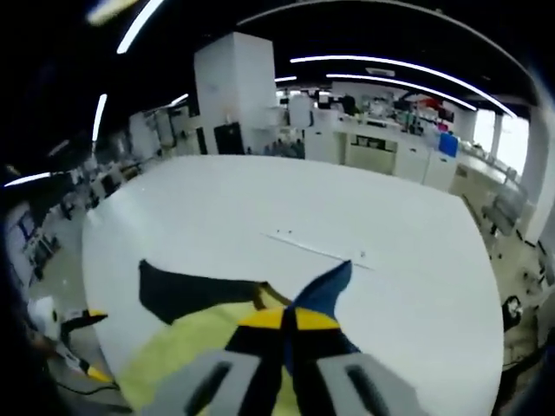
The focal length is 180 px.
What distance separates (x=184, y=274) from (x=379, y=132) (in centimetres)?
263.6

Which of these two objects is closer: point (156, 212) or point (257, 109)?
point (156, 212)

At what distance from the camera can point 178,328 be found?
0.277 metres

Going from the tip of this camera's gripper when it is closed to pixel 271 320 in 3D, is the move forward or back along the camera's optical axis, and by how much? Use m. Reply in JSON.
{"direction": "back", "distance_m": 0.036}

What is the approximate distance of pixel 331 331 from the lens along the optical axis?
8.2cm

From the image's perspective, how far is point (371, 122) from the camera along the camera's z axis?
3775 mm

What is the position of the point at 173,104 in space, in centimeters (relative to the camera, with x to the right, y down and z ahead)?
(-358.4, -385.6, 410.6)

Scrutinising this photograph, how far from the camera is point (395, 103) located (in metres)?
3.993

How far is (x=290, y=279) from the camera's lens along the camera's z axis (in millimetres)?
385

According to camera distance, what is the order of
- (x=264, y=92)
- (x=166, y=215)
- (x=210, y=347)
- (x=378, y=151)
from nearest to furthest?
(x=210, y=347), (x=166, y=215), (x=264, y=92), (x=378, y=151)

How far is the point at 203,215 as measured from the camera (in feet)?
2.022

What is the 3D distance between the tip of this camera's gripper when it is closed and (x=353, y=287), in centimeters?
27.2

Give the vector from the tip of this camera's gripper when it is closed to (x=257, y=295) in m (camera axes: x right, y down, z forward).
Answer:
(-0.068, 0.090, 0.219)

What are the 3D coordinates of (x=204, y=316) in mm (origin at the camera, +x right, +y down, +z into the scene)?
(-163, 186, 307)

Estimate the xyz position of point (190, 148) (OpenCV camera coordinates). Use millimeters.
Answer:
(-3036, -2417, 4910)

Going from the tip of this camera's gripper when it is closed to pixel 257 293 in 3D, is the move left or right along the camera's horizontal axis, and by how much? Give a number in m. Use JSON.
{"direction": "left", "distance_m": 0.067}

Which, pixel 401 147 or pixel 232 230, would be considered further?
pixel 401 147

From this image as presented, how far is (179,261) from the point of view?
44.0 cm

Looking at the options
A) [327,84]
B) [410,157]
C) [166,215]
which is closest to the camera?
[166,215]

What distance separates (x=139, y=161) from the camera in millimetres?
3981

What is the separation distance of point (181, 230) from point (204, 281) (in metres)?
0.265

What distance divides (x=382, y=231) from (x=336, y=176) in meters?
0.403

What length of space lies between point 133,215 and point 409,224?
1.177 meters

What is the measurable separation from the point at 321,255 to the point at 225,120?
2735 mm

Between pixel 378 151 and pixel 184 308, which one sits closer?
pixel 184 308

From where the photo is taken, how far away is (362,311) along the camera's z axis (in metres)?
0.304

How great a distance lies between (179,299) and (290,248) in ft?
0.987
